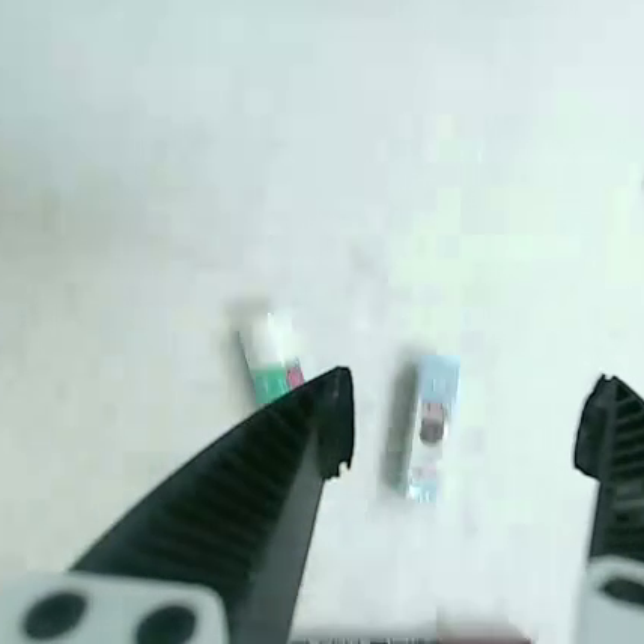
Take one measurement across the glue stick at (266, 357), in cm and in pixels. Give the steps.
True size: about 2.4 cm
Endpoints: (247, 362), (295, 350)
Apparent size = sqrt((295 - 247)^2 + (362 - 350)^2) = 49 px
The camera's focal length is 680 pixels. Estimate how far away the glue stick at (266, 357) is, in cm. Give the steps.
Distance = focal length * true size / apparent size = 680 * 2.4 / 49 = 33.3 cm
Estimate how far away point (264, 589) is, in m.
0.086
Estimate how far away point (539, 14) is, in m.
0.446
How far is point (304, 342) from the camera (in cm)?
34.2
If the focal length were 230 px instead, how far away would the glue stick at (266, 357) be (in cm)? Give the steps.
Distance = focal length * true size / apparent size = 230 * 2.4 / 49 = 11.3 cm
